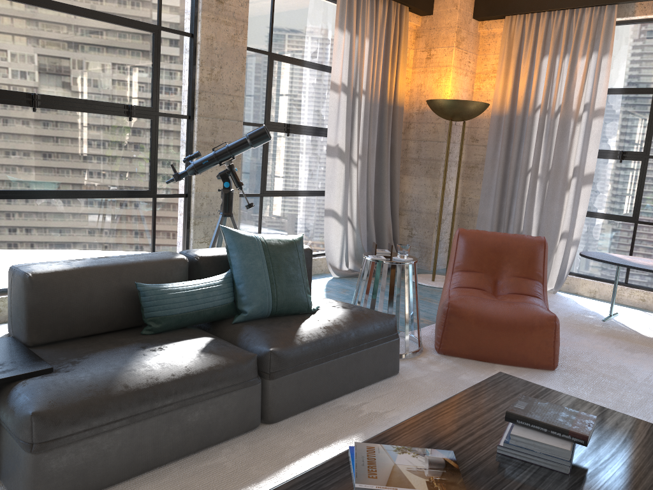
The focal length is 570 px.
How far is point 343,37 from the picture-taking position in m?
5.31

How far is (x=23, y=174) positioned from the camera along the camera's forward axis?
369 cm

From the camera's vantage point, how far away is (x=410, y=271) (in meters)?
3.82

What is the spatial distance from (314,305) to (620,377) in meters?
2.01

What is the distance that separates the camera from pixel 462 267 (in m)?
4.16

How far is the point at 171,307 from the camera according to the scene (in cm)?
259

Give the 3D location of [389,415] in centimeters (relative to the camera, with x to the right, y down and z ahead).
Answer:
(31, 83, 276)

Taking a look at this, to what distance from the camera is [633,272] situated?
5529mm

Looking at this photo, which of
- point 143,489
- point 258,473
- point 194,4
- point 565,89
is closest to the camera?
point 143,489

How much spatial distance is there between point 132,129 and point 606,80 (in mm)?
4326

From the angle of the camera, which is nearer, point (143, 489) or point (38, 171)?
point (143, 489)

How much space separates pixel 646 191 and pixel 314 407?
168 inches

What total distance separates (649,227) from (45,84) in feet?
17.3

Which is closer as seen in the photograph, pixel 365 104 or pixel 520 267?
pixel 520 267

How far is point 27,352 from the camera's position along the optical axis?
2.22m

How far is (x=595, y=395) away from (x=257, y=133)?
2691mm

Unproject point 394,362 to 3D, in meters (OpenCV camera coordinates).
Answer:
(0.39, 0.68, 3.25)

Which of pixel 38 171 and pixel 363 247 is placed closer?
pixel 38 171

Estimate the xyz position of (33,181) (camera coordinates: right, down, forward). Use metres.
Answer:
(-1.94, -0.42, 3.74)

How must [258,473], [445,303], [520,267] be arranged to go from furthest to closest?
1. [520,267]
2. [445,303]
3. [258,473]

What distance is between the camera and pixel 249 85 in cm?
489

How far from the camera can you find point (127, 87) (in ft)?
13.4

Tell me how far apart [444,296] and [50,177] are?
9.34 ft
